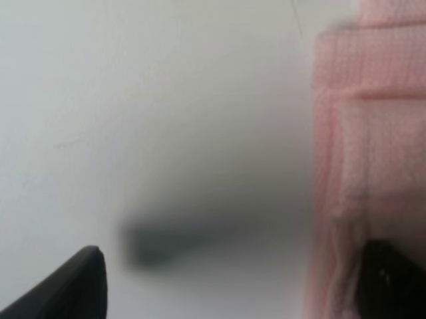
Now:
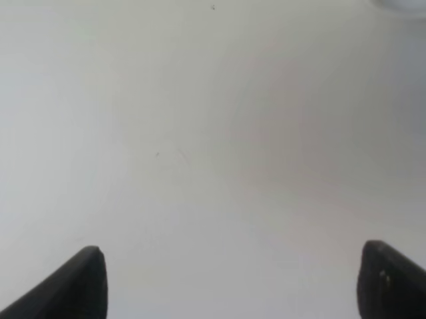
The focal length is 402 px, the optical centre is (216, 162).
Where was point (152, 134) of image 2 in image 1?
out of view
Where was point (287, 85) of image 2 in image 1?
out of view
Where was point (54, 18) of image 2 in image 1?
out of view
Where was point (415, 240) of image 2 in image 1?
out of view
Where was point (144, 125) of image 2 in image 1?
out of view
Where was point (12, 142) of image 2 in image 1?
out of view
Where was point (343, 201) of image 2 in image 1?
out of view
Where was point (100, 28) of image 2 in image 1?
out of view
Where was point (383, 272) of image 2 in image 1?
on the gripper
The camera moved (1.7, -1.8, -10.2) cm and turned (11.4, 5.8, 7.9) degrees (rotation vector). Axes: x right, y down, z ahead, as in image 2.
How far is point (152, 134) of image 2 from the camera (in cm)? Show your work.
Same point in image 1: out of view, so can't triangulate
Depth by eye ≈ 19.1 cm
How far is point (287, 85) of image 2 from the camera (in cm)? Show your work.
Same point in image 1: out of view, so can't triangulate
Depth by eye ≈ 18.7 cm
